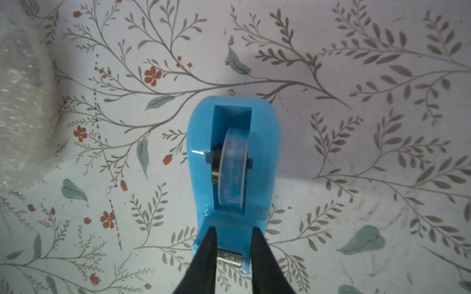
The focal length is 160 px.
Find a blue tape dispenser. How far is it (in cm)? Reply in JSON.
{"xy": [233, 143], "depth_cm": 8.5}
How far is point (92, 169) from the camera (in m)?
0.157
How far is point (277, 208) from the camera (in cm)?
13.0
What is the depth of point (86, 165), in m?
0.158
